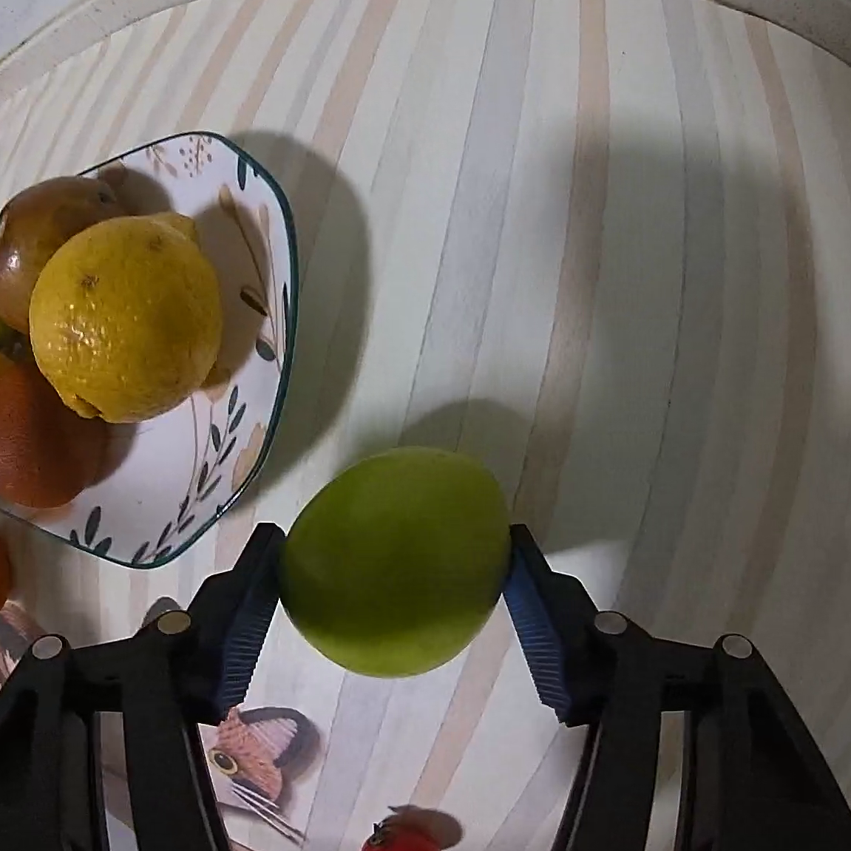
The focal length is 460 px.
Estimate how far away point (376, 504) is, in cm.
9.5
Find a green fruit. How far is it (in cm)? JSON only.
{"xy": [395, 560], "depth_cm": 9.0}
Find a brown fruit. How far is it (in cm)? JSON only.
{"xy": [54, 209], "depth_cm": 11.3}
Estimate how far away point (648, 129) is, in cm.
11.9
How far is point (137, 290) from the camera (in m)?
0.10
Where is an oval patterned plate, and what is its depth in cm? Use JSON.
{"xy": [181, 466], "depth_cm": 14.7}
